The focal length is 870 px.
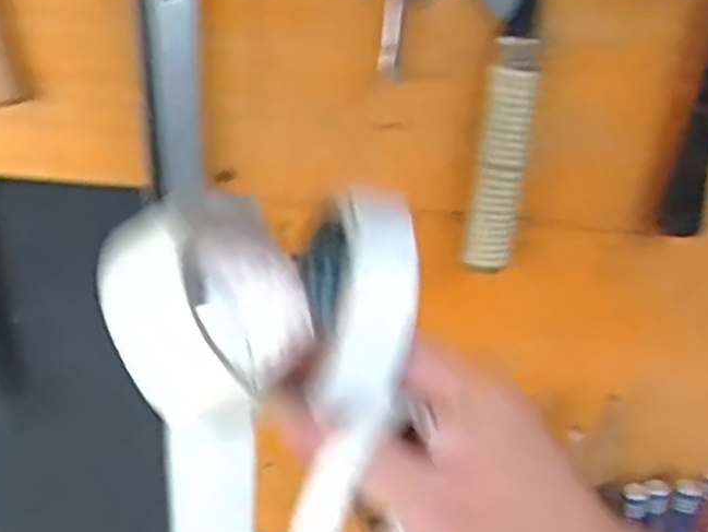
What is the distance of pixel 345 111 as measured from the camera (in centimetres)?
59.2

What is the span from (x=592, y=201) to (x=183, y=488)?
1.493ft

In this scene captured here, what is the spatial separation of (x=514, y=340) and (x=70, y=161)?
1.143 ft

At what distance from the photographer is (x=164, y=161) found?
1.923ft

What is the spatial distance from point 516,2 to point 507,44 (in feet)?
0.08

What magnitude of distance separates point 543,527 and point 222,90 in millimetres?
368

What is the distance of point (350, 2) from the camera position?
0.56m

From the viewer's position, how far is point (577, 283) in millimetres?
651

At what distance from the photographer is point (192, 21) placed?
1.802 feet

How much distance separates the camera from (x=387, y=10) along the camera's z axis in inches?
21.87

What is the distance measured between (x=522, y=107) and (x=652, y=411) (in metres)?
0.30

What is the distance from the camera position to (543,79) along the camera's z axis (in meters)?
0.58

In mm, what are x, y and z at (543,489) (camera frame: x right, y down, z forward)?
(78, 92, 345)

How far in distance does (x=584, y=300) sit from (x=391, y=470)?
1.201 feet

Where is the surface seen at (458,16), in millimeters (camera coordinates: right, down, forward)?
(66, -152, 550)

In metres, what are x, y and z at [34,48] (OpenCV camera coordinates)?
(-0.200, -0.134, 0.567)

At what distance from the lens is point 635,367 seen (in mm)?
682

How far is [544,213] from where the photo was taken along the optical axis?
62.8 centimetres
